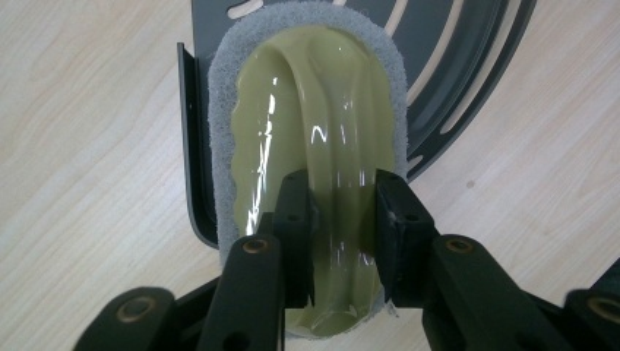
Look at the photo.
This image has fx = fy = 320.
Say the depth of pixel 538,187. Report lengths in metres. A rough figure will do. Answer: Looks like 0.26 m.
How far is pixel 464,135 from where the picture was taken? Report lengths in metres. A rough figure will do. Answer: Roughly 0.24 m.
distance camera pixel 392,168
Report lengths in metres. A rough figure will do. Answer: Estimated at 0.12 m.
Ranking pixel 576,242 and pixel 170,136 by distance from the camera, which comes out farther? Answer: Pixel 576,242 is the farther one.
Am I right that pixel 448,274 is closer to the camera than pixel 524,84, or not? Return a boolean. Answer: True
